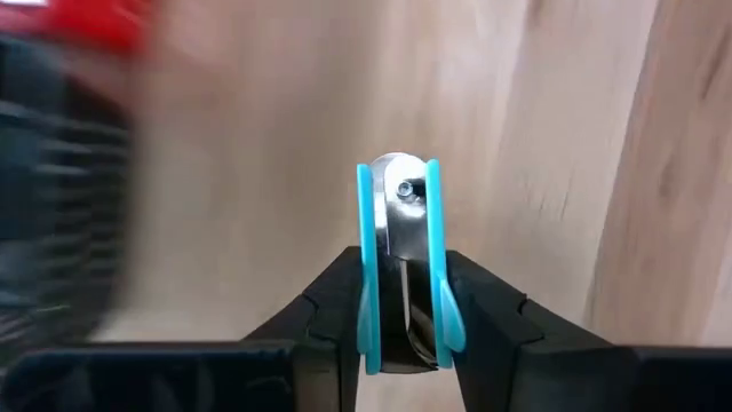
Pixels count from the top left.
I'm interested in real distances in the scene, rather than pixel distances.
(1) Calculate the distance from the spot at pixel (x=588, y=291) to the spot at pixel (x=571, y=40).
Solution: The segment joining the spot at pixel (x=588, y=291) and the spot at pixel (x=571, y=40) has a length of 87 millimeters.
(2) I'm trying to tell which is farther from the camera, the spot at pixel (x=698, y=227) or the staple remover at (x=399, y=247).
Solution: Between the spot at pixel (x=698, y=227) and the staple remover at (x=399, y=247), the more distant from the lens is the spot at pixel (x=698, y=227).
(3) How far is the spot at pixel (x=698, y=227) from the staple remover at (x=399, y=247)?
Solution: The Euclidean distance from the spot at pixel (x=698, y=227) to the staple remover at (x=399, y=247) measures 109 millimeters.
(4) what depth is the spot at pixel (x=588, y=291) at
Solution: The distance between the camera and the spot at pixel (x=588, y=291) comes out to 131 millimeters.
